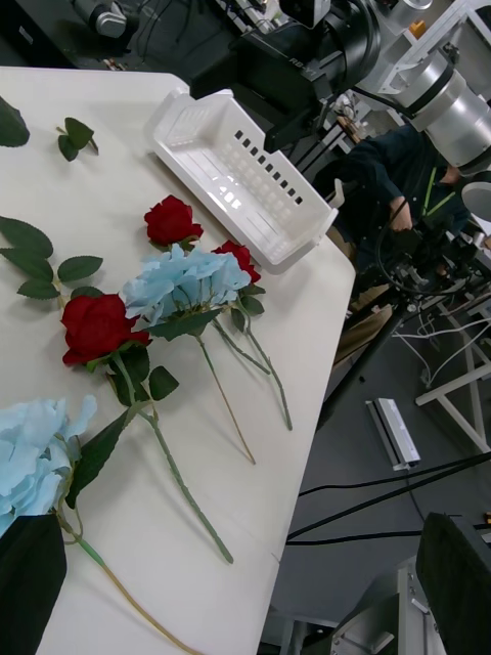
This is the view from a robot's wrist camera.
Next, the distance between the surface at (x=461, y=402) and the surface at (x=101, y=43). Measure in meters. No need to be exact.
Answer:
3.4 meters.
So how far is the surface at (x=181, y=62) from the surface at (x=201, y=549)? Measure in meters. No need to be exact.
Answer:
3.9 meters.
Report the depth value at the surface at (x=419, y=341). Measure in meters. No need to be exact.
Answer:
3.3 meters.
How far would I have to move to get from the surface at (x=419, y=341) to the surface at (x=83, y=498) in a straight line? Measure in meters. No need to be exact.
Answer:
3.4 meters.
